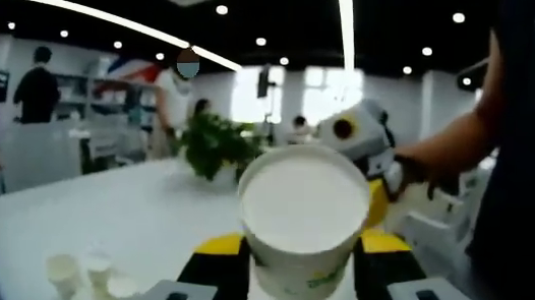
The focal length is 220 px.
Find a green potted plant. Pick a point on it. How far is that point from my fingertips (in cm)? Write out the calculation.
Where the fingertips would meet: at (289, 225), depth ≈ 12.4 cm
Green potted plant: at (216, 143), depth ≈ 74.0 cm
Forward = object depth − fingertip depth = 74.0 − 12.4 = 61.6 cm
Right of the fingertips ≈ -27.4 cm
Down from the fingertips ≈ -4.4 cm
Distance = √(forward² + right² + down²) = √(61.6² + (-27.4)² + (-4.4)²) = 67.6 cm
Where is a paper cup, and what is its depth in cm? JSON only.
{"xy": [304, 196], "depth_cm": 9.0}
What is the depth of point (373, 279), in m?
0.061
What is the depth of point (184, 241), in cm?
44.0
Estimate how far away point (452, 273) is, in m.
0.221
